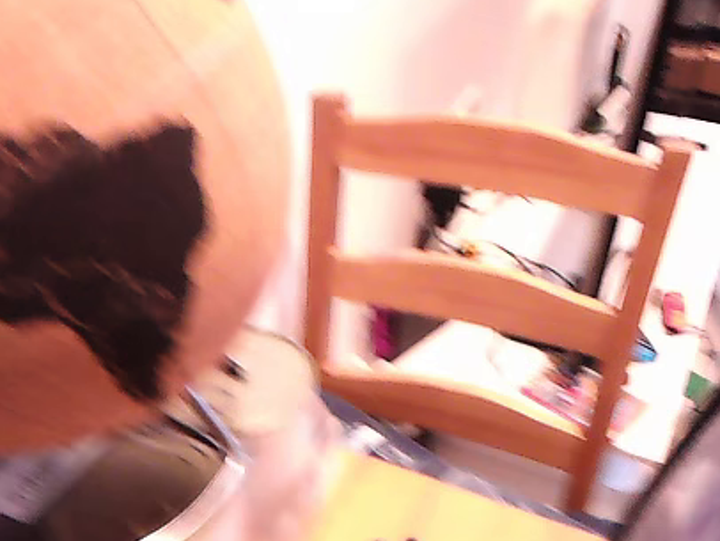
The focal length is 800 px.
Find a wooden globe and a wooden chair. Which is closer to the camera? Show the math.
Wooden globe: pixel (36, 187), depth ~ 24.0 cm
Wooden chair: pixel (486, 293), depth ~ 74.0 cm
Compare the depths: 24.0 < 74.0
Closer: wooden globe
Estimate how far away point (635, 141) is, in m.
0.902
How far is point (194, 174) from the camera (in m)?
0.270
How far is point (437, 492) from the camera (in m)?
0.585
